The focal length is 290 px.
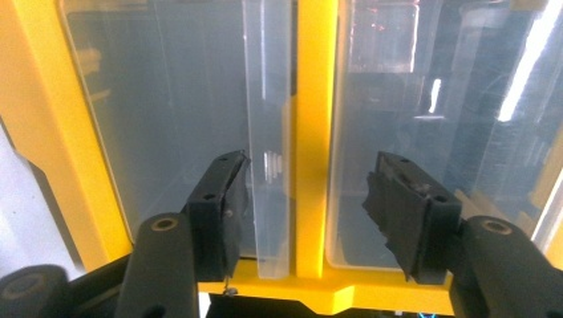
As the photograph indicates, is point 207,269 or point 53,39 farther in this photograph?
point 53,39

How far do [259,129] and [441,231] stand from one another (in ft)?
0.199

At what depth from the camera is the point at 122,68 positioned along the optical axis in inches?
4.24

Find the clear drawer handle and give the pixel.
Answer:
(270,164)

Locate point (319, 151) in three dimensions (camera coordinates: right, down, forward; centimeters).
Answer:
(1.4, -0.2, 10.3)

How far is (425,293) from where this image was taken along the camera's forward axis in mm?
103

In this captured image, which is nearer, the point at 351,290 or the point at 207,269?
the point at 207,269

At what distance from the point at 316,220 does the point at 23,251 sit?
120 mm

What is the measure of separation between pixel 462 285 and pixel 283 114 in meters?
0.068

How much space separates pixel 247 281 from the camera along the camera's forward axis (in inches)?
5.08

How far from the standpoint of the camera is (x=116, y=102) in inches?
4.43

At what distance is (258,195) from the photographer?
106 mm

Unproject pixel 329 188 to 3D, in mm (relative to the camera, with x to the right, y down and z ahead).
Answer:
(19, 12, 113)

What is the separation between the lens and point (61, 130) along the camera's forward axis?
0.341ft

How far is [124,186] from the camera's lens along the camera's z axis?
0.419ft

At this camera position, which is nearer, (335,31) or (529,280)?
(529,280)

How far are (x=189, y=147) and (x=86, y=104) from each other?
0.048 meters

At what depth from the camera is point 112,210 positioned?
0.423 feet
